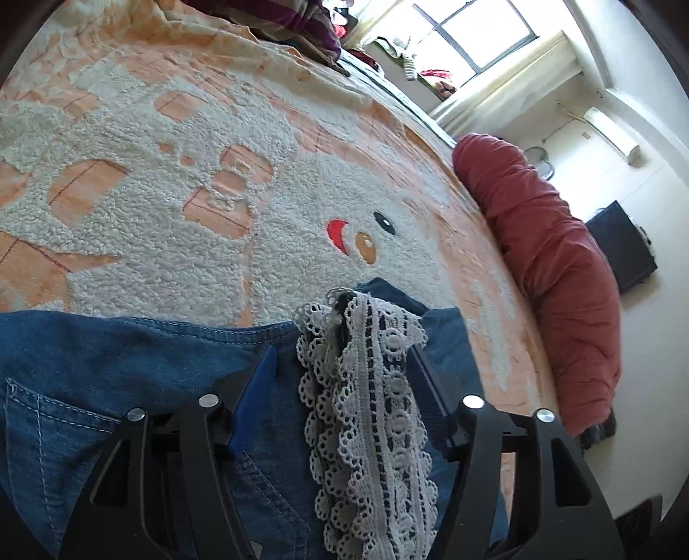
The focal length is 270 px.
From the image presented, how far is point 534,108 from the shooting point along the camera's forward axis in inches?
77.69

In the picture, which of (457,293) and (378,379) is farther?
(457,293)

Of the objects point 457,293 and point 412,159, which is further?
point 412,159

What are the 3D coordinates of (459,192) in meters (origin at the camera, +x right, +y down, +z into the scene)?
(0.316, -0.246, 0.632)

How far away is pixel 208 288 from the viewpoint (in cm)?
12.3

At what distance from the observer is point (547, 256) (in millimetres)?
561

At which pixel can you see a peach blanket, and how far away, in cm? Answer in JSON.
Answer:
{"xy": [129, 180], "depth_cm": 11.3}

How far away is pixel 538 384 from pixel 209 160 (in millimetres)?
619

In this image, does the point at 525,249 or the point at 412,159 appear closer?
the point at 412,159

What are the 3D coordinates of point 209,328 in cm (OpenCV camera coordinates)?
(-5.8, 1.9, 10.4)

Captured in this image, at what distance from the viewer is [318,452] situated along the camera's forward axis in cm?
9.7

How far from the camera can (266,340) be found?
0.116 meters

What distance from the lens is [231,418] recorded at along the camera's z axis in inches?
2.70

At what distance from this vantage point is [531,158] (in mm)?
2422

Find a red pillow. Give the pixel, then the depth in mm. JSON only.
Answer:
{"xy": [556, 259], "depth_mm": 540}

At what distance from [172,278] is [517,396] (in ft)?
1.390

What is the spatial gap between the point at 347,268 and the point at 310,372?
0.333 feet

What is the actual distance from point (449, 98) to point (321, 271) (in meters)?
3.014

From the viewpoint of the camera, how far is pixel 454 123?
230.6cm
